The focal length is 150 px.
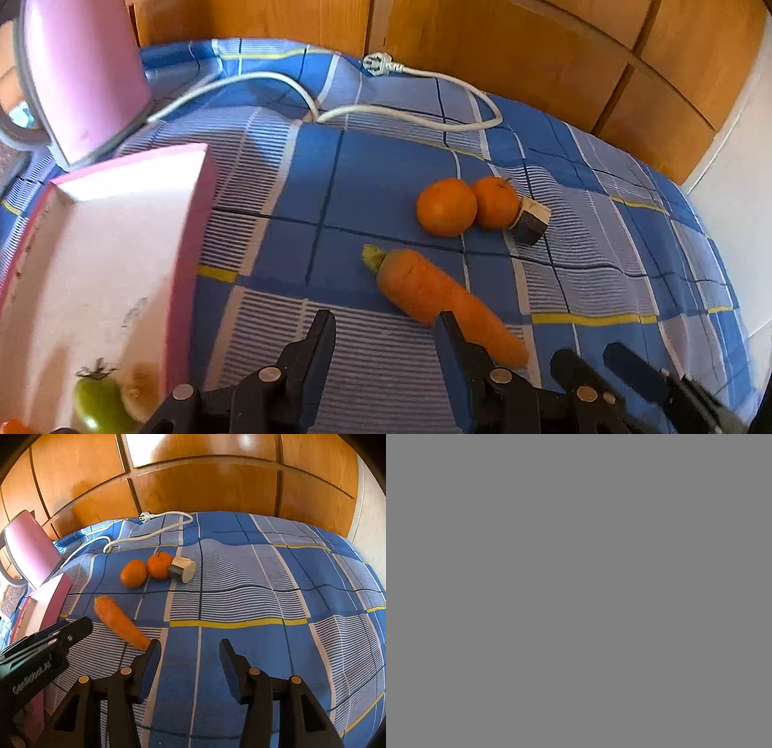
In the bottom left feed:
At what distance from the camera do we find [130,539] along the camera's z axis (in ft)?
0.740

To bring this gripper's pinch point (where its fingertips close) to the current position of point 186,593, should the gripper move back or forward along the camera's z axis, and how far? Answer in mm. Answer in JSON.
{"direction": "forward", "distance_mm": 52}

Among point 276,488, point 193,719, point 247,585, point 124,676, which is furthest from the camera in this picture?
point 276,488

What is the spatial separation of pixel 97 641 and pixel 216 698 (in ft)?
0.477

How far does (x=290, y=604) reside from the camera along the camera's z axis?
5.88 inches

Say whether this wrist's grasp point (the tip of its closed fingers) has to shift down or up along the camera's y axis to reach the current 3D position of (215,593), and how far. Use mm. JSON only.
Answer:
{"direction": "up", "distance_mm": 48}

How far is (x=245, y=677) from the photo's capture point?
7.0 centimetres

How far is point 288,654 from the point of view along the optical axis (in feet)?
0.380

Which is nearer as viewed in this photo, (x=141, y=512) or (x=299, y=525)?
(x=299, y=525)

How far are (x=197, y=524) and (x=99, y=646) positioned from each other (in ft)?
0.874

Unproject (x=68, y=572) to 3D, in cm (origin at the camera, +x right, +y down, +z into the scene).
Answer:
(-27.3, -6.8, 24.7)

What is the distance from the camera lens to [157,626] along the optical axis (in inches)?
6.21

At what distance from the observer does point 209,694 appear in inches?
4.20

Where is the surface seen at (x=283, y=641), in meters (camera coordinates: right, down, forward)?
(0.095, 0.039, 0.125)

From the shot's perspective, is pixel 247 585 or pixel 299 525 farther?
pixel 299 525

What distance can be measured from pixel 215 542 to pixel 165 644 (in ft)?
0.582

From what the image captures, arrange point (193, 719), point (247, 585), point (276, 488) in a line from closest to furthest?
point (193, 719) → point (247, 585) → point (276, 488)

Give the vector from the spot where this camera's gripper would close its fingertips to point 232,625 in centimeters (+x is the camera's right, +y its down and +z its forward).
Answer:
(4.3, -1.3, 1.6)

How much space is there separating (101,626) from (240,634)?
0.165 metres

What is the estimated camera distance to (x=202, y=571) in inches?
7.94

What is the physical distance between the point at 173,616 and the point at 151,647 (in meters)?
0.064

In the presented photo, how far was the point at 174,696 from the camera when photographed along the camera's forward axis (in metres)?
0.109

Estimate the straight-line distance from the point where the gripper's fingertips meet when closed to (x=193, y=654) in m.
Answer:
0.013

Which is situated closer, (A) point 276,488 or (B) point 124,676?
(B) point 124,676

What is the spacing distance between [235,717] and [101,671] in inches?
5.43

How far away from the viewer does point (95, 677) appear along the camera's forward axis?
0.121 m

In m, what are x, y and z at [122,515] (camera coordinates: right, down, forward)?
(-0.195, -0.252, 0.345)
